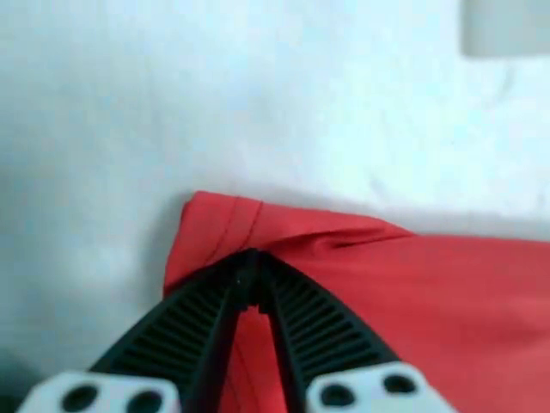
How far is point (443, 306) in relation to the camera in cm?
14.8

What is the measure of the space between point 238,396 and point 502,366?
0.341ft

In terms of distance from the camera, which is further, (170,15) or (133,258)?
(133,258)

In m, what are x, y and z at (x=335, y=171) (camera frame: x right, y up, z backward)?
(0.023, 0.013, -0.145)

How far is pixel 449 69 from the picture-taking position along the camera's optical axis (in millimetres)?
134

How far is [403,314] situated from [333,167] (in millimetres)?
62

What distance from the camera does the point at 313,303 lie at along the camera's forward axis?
0.339 feet

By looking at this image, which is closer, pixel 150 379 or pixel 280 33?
pixel 150 379

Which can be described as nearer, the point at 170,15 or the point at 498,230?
the point at 170,15

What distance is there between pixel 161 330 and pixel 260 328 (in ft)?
0.18

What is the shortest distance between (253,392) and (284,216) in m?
0.07

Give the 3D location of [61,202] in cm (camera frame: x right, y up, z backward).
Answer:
(-8.0, 0.1, -14.6)

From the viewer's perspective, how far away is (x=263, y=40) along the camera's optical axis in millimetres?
128

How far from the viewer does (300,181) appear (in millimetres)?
146

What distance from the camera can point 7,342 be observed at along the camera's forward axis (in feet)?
0.54

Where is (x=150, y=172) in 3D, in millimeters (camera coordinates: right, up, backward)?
(-45, 12, -143)

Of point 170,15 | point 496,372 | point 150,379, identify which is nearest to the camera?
point 150,379

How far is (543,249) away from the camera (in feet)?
0.47

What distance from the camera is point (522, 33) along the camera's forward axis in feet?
0.43

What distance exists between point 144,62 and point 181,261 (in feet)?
0.22

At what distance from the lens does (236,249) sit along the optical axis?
0.13 m

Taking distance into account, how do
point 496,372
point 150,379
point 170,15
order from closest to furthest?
point 150,379, point 170,15, point 496,372

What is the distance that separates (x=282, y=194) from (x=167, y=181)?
0.142ft
